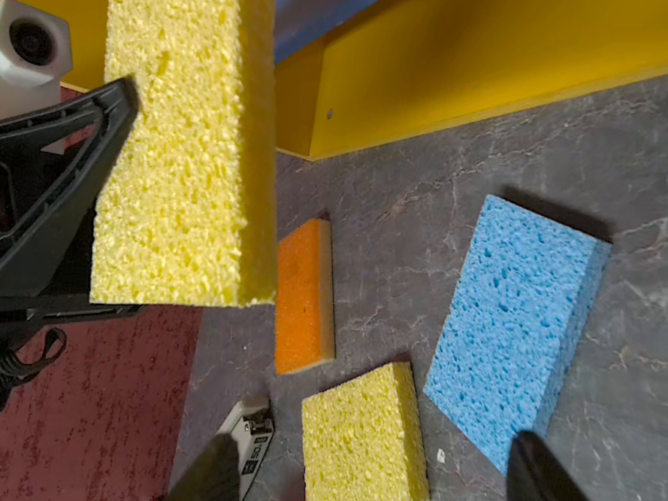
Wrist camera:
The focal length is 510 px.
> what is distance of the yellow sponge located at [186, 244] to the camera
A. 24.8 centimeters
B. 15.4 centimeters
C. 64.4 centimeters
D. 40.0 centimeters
B
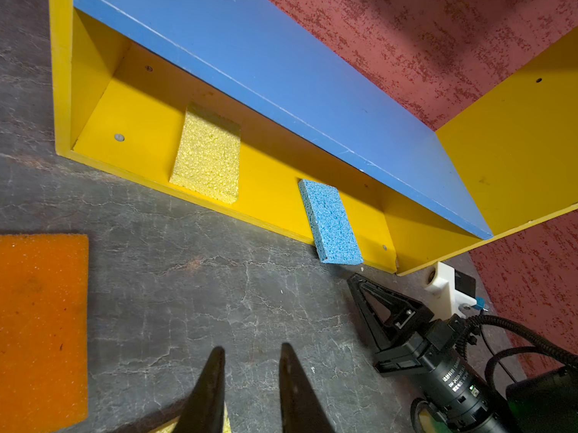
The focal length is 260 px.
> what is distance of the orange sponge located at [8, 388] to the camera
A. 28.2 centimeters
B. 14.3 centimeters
B
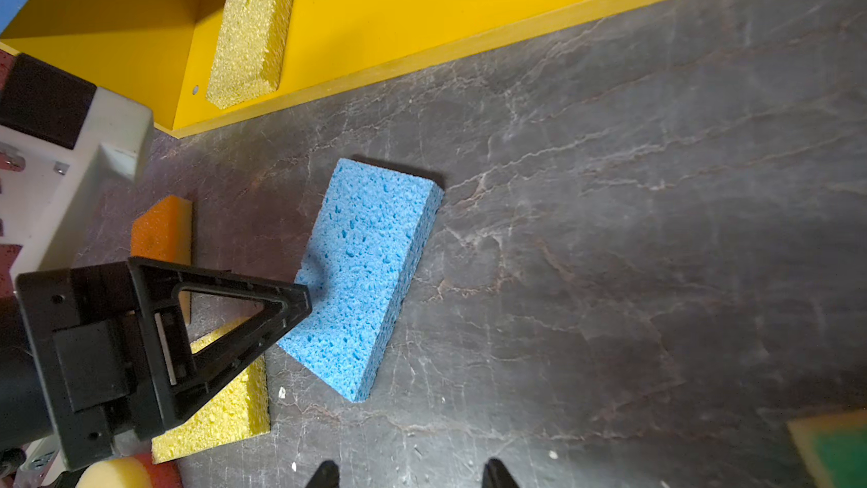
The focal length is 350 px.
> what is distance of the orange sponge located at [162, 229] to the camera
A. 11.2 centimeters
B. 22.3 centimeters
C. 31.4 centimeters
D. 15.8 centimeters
C
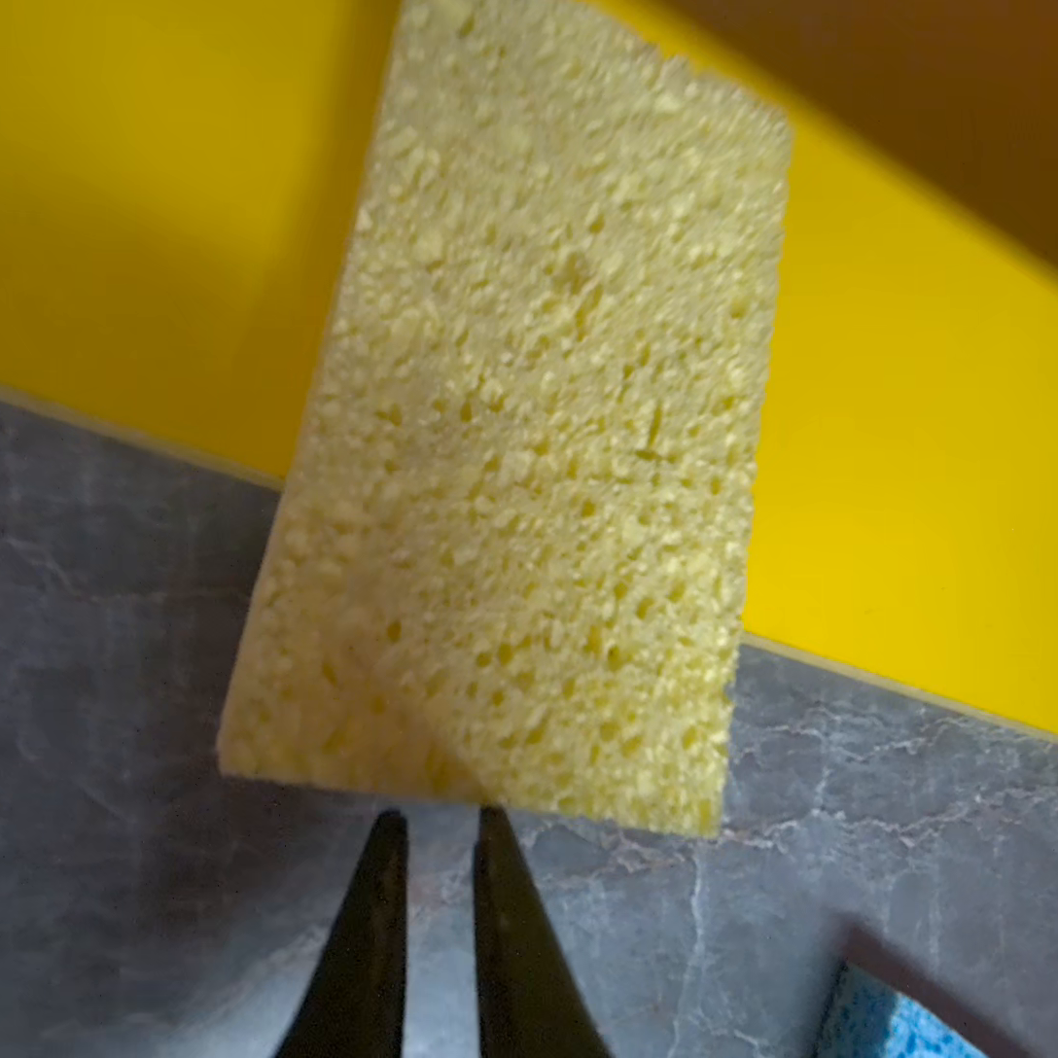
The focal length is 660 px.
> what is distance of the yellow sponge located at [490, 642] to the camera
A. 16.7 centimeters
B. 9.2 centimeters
B
